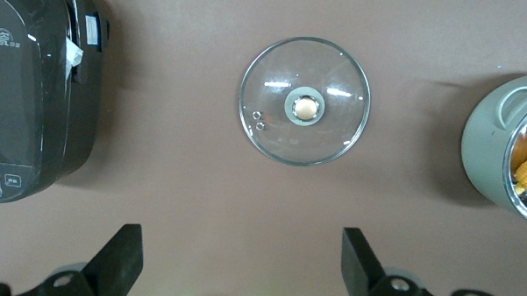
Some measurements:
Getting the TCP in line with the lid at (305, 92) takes 8.2 cm right and 6.8 cm up.
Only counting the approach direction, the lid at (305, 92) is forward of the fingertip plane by 43.6 cm.
